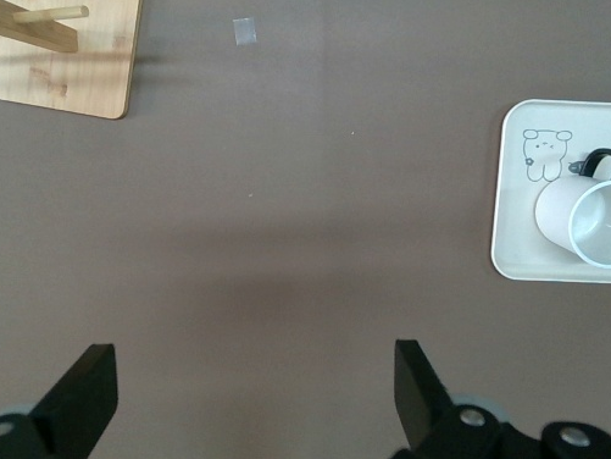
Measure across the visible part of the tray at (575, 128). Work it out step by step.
True span ~ 21.9 cm
Opposite edges: (582, 280), (588, 102)
Span in pixels = sqrt((588 - 582)**2 + (280 - 102)**2) = 178 px
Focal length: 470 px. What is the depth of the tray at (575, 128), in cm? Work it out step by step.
Distance from the camera = focal length * true span / span in pixels = 470 * 21.9 / 178 = 57.8 cm
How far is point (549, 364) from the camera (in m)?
0.595
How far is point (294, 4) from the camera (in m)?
0.552
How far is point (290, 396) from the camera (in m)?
0.600
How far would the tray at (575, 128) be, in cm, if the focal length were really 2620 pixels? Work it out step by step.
Distance from the camera = focal length * true span / span in pixels = 2620 * 21.9 / 178 = 322.3 cm
